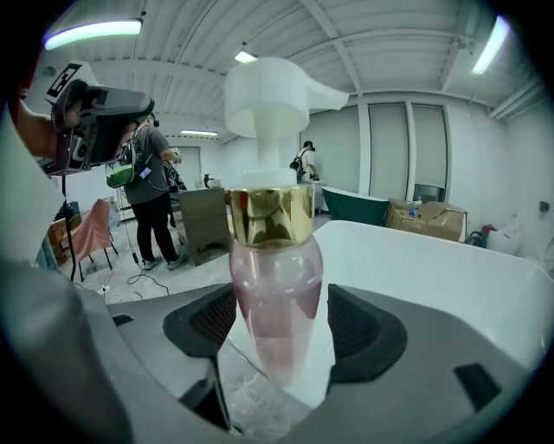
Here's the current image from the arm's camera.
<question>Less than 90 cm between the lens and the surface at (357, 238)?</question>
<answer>Yes.</answer>
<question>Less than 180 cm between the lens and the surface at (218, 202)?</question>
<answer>Yes.</answer>
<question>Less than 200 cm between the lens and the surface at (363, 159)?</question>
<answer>No.</answer>
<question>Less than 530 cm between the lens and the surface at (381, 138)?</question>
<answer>Yes.</answer>
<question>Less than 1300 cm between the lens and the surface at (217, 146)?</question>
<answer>Yes.</answer>
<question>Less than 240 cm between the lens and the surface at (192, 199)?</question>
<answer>Yes.</answer>
